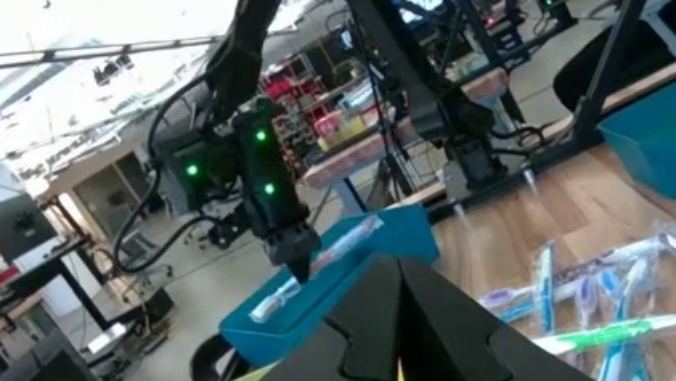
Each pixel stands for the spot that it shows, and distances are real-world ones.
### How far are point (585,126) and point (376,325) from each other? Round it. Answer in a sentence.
A string stretched from point (585,126) to point (376,325) would measure 75 centimetres.

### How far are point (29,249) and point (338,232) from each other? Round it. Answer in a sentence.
A string stretched from point (29,249) to point (338,232) would measure 390 centimetres.

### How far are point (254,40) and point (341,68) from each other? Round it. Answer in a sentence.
A string stretched from point (254,40) to point (341,68) would measure 412 centimetres.

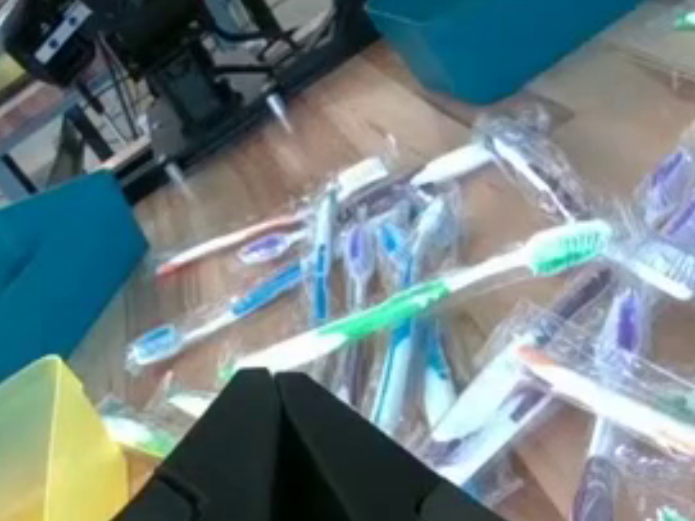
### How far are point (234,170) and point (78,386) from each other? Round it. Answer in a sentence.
A string stretched from point (234,170) to point (78,386) would measure 33 centimetres.

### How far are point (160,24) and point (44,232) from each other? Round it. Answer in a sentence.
A string stretched from point (160,24) to point (44,232) would measure 22 centimetres.

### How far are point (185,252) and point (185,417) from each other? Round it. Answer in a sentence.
A string stretched from point (185,252) to point (185,417) would measure 22 centimetres.

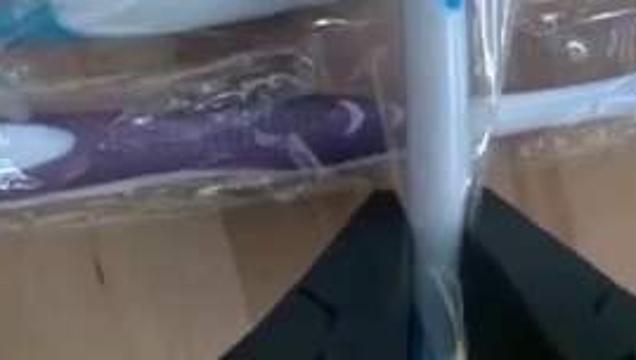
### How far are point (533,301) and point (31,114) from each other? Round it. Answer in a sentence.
A string stretched from point (533,301) to point (31,114) would measure 6 centimetres.

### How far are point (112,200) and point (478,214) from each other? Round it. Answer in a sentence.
A string stretched from point (112,200) to point (478,214) would measure 5 centimetres.

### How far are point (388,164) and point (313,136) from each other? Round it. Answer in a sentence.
A string stretched from point (388,164) to point (313,136) would measure 1 centimetre.

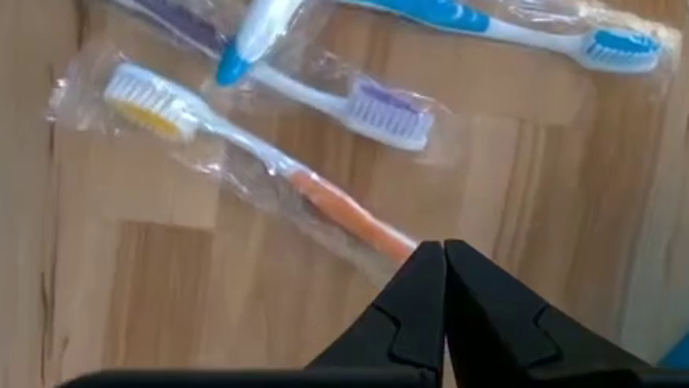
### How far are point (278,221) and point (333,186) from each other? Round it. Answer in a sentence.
A string stretched from point (278,221) to point (333,186) would measure 2 centimetres.

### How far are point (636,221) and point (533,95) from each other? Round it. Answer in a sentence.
A string stretched from point (636,221) to point (533,95) would measure 6 centimetres.

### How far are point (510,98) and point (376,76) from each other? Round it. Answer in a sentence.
A string stretched from point (510,98) to point (376,76) would measure 5 centimetres.

